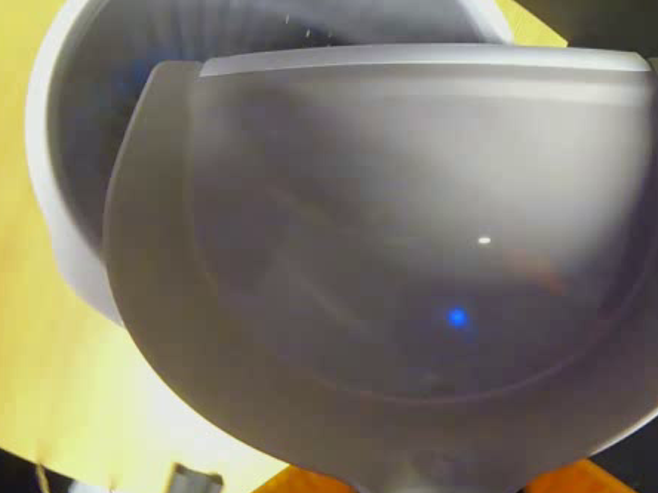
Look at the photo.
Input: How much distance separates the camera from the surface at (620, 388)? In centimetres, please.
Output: Looks like 11.1 centimetres.
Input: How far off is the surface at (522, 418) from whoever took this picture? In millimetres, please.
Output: It's about 123 millimetres away.
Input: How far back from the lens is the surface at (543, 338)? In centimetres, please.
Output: About 14.2 centimetres.
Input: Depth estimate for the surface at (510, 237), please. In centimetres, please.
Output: Somewhere near 14.9 centimetres.
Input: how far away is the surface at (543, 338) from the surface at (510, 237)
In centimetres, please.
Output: The distance is about 4.0 centimetres.
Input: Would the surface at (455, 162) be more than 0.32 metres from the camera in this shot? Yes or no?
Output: No
